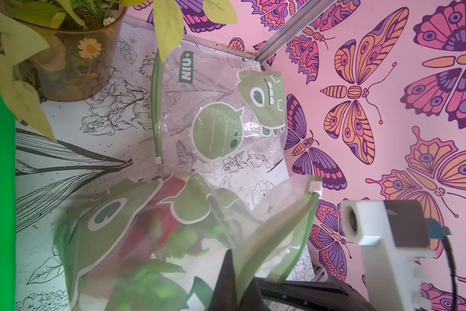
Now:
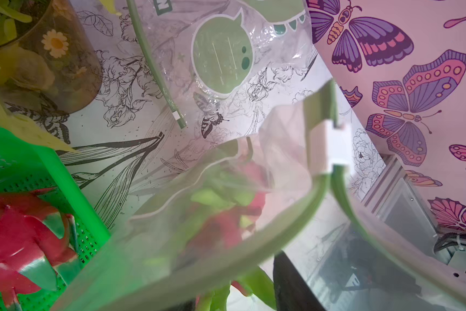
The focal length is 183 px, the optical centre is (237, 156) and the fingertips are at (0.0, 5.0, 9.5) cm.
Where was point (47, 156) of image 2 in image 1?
[3, 126]
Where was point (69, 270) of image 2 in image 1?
out of view
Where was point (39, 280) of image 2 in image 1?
out of view
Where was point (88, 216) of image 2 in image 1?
[5, 208]
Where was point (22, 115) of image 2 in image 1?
[28, 85]
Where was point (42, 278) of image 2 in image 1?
out of view
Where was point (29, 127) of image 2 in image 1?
[26, 97]
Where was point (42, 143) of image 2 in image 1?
[23, 116]
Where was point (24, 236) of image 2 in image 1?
out of view
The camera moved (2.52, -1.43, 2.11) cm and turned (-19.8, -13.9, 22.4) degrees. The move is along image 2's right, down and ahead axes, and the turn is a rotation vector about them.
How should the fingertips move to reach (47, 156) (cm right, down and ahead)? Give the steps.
Same point in image 1: (3, 126)
Lens distortion: small
Without the rotation = (3, 126) rotated by (19.8, 13.9, -22.4) degrees = (83, 142)
Shift in x = 83 - 47 = 36 px
Pixels from centre = 83 - 237 = -154 px
Depth = (focal length * move right - pixels from centre * move ahead) / shift = (183 * 2.52 - (-154) * 2.11) / 36 = (461.16 - (-324.94)) / 36 = 786.1 / 36 = 21.8 cm
Right of the camera = (x - centre x) * depth / focal length = (47 - 237) * 21.8 / 183 = -22.6 cm
Down from the camera = (y - centre y) * depth / focal length = (156 - 156) * 21.8 / 183 = 0.0 cm
Offset = (right, down, depth) - fingertips = (-22.6, 0.0, 21.8) - (0.0, 5.0, 9.5) = (-22.6, -5.0, 12.3) cm
Between the fingers? no
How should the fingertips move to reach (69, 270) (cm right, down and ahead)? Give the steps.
Same point in image 1: out of view, so can't triangulate
Estimated depth ~ 22.9 cm
Right of the camera ~ -21.2 cm
Down from the camera ~ 13.4 cm
Offset = (right, down, depth) - fingertips = (-21.2, 13.4, 22.9) - (0.0, 5.0, 9.5) = (-21.2, 8.4, 13.4) cm
Between the fingers? no
